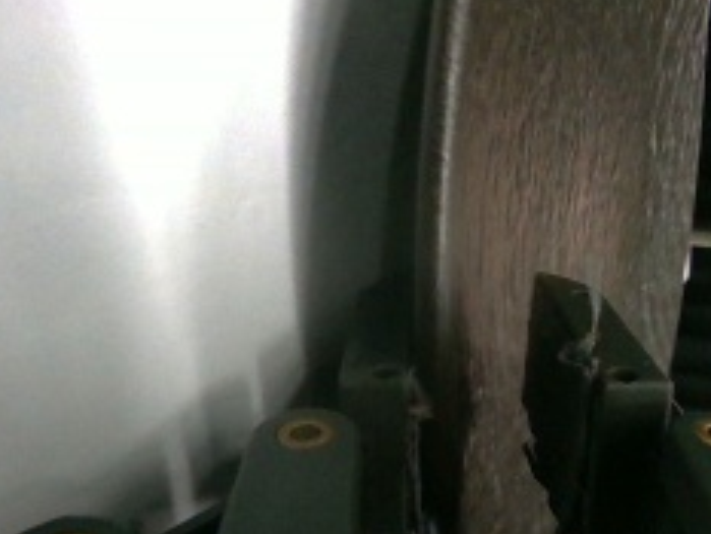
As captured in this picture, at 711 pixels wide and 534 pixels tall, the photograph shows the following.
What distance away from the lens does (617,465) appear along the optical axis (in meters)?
0.07

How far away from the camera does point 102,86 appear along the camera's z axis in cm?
7.3

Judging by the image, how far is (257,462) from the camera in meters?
0.07

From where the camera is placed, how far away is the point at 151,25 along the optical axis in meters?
0.08

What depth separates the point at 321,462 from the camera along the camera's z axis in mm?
67

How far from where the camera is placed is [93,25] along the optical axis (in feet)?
0.23

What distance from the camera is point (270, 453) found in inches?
2.68

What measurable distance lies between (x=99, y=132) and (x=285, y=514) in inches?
1.75

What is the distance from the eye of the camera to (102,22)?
7.2 centimetres

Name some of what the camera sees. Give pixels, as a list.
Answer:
- plate (572,120)

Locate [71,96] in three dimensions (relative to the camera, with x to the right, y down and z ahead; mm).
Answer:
(-29, -17, 71)

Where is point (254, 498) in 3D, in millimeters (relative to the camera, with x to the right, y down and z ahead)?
(-9, 21, 61)
